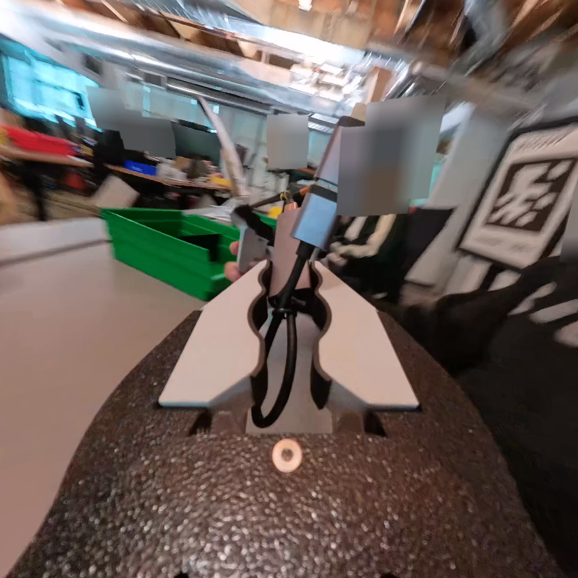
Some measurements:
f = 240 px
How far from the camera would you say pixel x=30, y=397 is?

22.0 centimeters

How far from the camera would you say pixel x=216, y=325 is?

8.8 centimeters

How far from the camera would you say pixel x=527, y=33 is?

238.8 centimeters

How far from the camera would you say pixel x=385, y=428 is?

5.8 centimeters

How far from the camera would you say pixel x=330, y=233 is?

10.1 centimeters

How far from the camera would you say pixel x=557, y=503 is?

16.7 centimeters

